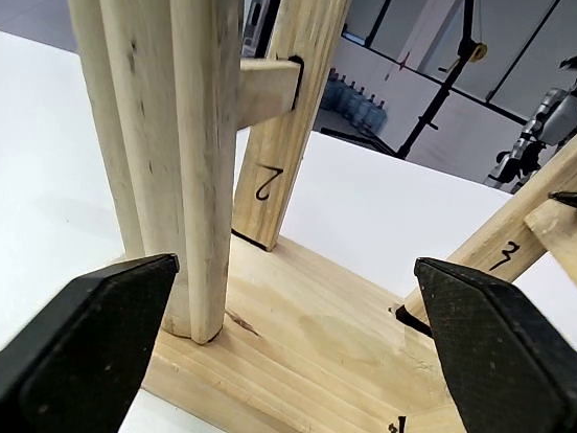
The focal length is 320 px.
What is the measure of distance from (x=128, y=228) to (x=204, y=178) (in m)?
0.03

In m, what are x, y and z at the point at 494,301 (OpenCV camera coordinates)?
(0.042, 0.017, 0.062)

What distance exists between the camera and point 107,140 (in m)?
0.10

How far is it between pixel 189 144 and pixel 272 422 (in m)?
0.12

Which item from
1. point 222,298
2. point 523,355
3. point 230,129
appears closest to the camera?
point 523,355

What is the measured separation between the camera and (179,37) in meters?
0.08

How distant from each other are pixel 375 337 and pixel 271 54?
0.18m

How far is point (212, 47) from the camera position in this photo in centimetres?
8.3

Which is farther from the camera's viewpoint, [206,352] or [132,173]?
[206,352]

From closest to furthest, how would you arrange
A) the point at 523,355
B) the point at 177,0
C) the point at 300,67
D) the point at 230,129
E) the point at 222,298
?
the point at 523,355
the point at 177,0
the point at 230,129
the point at 222,298
the point at 300,67

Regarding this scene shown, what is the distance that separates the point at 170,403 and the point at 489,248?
0.20 meters

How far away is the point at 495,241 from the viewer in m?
0.19

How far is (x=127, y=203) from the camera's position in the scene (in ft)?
0.35

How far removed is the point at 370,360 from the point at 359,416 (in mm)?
29

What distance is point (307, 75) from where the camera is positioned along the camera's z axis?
7.44 inches

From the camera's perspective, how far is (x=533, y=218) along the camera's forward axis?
0.590 ft

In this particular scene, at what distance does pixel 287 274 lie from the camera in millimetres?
227

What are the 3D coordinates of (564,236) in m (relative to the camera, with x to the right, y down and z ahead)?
(0.147, 0.011, 0.162)

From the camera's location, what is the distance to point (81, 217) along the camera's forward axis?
22.9 cm

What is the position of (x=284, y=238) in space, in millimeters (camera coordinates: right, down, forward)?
(-3, 19, 264)

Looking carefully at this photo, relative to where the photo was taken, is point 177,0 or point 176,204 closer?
point 177,0

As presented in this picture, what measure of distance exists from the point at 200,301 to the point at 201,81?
0.253ft

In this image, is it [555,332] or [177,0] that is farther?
[177,0]
